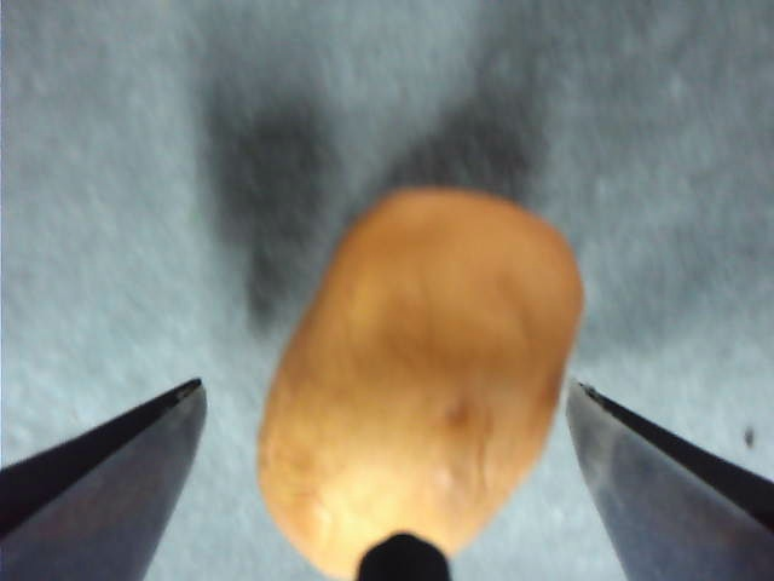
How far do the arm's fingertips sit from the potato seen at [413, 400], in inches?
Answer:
Approximately 1.5 in
